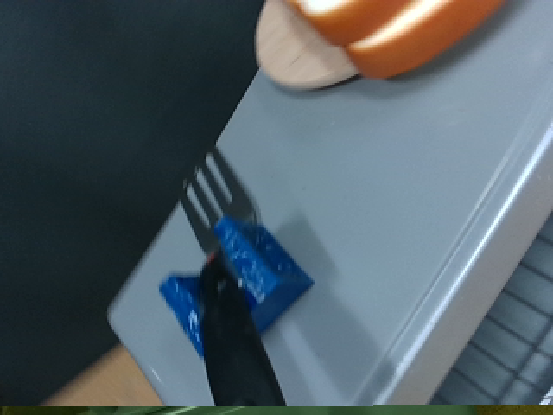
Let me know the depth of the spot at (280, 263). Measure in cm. about 24.5cm
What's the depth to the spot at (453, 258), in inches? about 8.5in
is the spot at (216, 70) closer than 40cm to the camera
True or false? false
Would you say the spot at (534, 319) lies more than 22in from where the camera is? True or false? false
